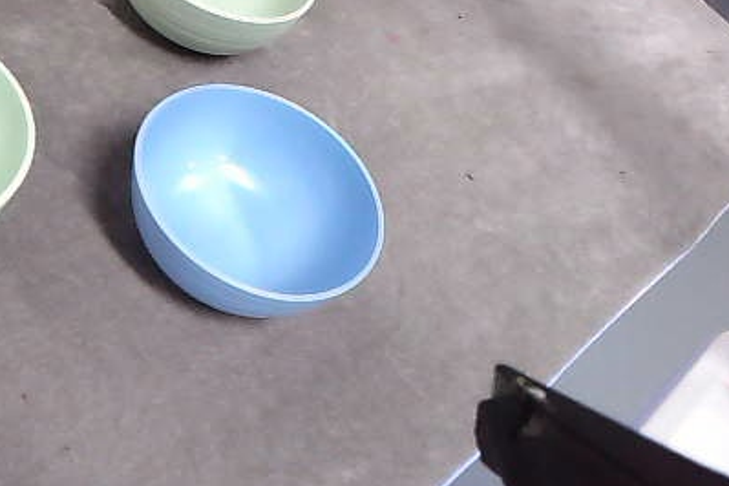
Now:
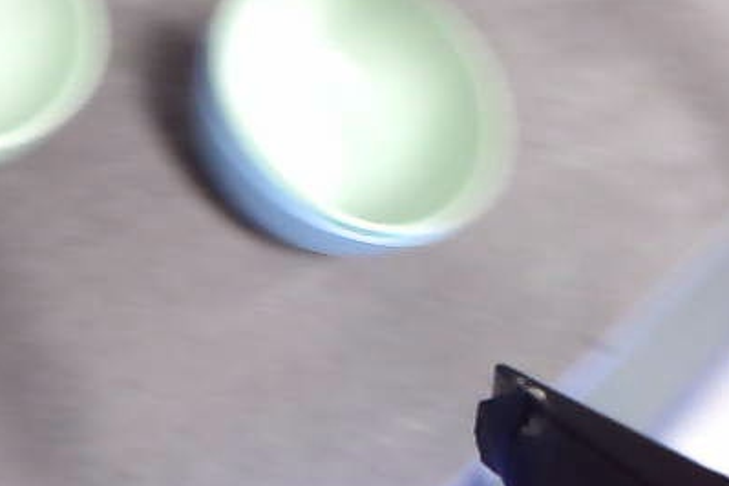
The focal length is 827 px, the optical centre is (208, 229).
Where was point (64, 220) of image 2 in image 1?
[11, 304]
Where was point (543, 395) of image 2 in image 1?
on the gripper
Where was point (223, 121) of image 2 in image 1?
[148, 205]
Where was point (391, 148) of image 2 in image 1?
[313, 224]
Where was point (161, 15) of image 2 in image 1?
[100, 121]
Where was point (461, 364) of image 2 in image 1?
[393, 418]
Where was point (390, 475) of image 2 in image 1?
out of view
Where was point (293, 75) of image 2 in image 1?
[221, 165]
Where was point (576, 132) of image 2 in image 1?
[496, 202]
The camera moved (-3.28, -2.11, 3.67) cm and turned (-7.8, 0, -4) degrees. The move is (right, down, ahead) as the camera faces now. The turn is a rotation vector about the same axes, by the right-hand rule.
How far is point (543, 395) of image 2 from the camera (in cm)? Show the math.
Same point in image 1: it moves with the camera, so can't triangulate
Estimated depth ≈ 11.8 cm
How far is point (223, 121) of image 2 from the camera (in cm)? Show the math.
Same point in image 1: (148, 205)
Lens distortion: small
Without the rotation = (148, 205) rotated by (7.8, 0, 4) degrees = (153, 87)
Parallax in x = 153 − 223 = -70 px
Pixels from centre = 153 − 208 = -55 px
Depth = (focal length × move right − pixels from centre × move ahead) / parallax = (827 × (-3.28) − (-55) × 3.67) / (-70) = (-2712.56 − (-201.85)) / (-70) = -2510.71 / (-70) = 35.9 cm
